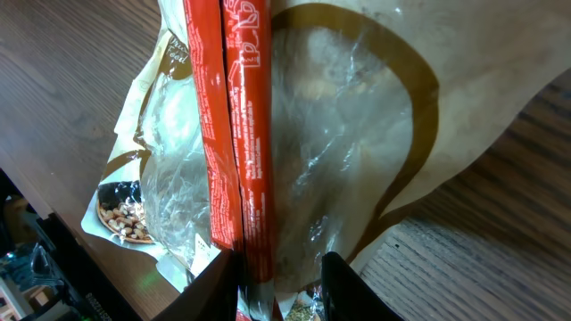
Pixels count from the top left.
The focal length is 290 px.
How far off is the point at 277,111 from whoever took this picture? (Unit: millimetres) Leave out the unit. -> 86
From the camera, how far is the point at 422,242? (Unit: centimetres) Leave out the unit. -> 9.8
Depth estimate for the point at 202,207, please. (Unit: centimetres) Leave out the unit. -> 11.2
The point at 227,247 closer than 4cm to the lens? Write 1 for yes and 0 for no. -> 0
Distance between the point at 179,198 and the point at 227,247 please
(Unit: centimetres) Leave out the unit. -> 4.0
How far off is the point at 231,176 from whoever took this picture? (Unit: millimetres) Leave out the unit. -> 81
